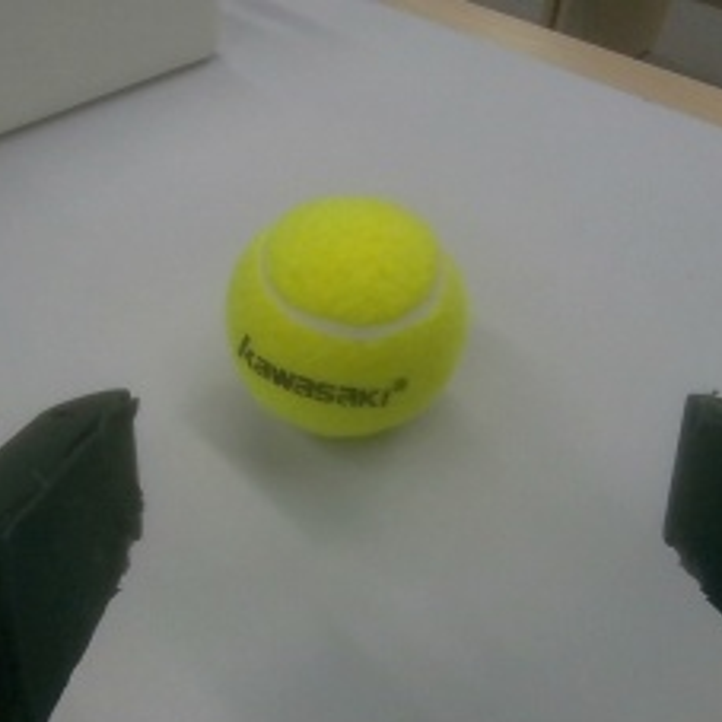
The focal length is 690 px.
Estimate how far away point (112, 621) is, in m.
0.171
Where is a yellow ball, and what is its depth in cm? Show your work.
Location: (348, 294)
Endpoints: (227, 316), (465, 316)
Span in the image = 465 - 227 = 238 px
Physical span: about 6.2 cm
Distance from the camera = focal length * physical span / span in the image = 690 * 6.2 / 238 = 18.0 cm
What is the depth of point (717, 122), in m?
0.382
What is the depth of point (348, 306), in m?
0.164
